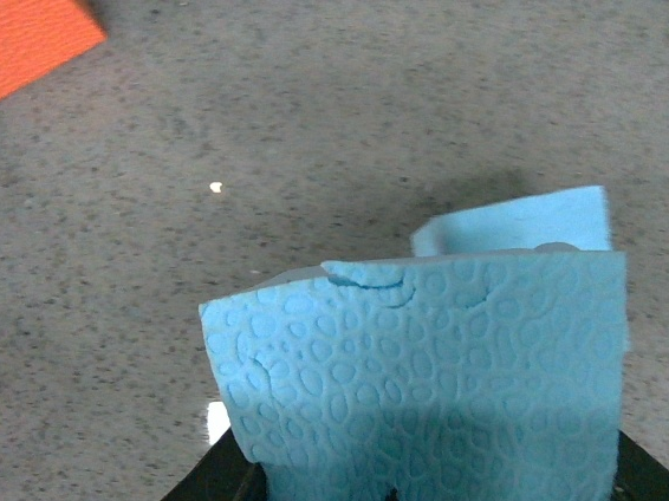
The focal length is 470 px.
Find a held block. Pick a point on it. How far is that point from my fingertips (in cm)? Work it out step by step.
Where the fingertips would meet: pixel (413, 376), depth ≈ 10.2 cm
Held block: pixel (426, 389), depth ≈ 6.7 cm
Forward = object depth - fingertip depth = 6.7 - 10.2 = -3.5 cm
Right of the fingertips ≈ -0.2 cm
Down from the fingertips ≈ -0.4 cm
Distance = sqrt(forward^2 + right^2 + down^2) = sqrt((-3.5)^2 + (-0.2)^2 + (-0.4)^2) = 3.5 cm
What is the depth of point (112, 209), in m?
0.209
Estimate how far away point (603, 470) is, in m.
0.068
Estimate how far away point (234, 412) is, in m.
0.070
